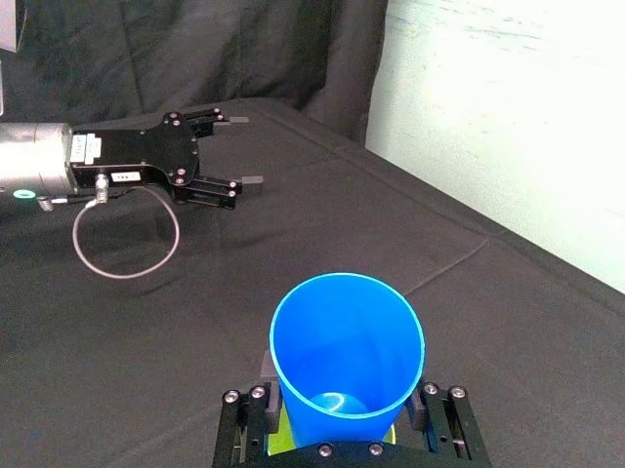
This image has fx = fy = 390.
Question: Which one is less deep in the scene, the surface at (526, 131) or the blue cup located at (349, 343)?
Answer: blue cup located at (349, 343)

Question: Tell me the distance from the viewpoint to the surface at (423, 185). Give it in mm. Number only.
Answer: 549

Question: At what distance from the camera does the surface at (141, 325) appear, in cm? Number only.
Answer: 33.4

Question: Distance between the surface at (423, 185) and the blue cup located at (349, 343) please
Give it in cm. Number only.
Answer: 41.0

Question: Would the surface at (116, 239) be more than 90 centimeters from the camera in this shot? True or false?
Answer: False.

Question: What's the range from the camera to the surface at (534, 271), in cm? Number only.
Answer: 41.3

